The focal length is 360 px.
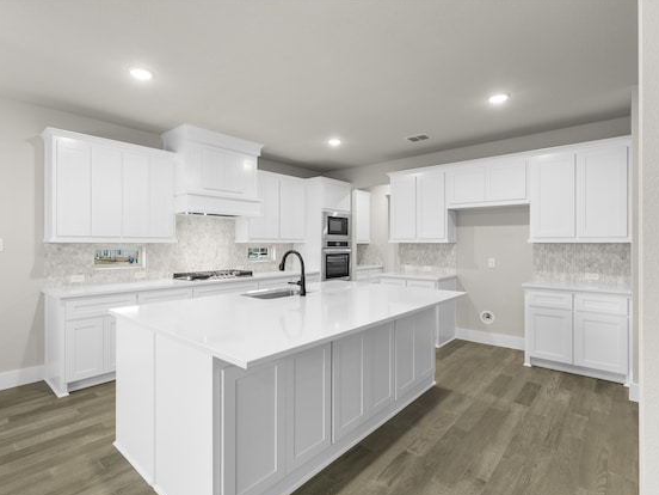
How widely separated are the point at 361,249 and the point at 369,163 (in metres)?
1.66

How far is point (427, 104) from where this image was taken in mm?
3455

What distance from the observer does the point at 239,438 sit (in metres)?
1.61

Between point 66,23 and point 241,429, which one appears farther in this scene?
point 66,23

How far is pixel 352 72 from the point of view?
2800 mm

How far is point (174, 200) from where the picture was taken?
13.5ft

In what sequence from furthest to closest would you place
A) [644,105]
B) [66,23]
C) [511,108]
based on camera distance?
1. [511,108]
2. [66,23]
3. [644,105]

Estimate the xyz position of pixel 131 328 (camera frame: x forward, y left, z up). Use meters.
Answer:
(2.09, 1.17, -0.48)

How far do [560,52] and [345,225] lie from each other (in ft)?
12.8

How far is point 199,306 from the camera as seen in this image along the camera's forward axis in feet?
7.68

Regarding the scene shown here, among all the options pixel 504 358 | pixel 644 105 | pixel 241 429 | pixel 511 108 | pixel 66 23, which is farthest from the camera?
pixel 504 358

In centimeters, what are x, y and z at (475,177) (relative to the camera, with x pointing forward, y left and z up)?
(455, -182, 87)

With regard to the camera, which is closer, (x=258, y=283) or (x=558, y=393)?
(x=558, y=393)

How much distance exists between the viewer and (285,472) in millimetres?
1843

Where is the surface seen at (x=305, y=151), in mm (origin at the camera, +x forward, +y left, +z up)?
(5149, 355, 1374)

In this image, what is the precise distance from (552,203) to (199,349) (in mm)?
3984

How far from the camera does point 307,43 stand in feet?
7.85

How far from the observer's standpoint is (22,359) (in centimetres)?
333

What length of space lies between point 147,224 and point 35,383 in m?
1.82

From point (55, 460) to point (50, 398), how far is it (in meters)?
1.13

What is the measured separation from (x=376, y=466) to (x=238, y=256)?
363cm

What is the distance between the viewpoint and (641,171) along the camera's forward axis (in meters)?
0.72

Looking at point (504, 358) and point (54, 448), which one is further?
point (504, 358)
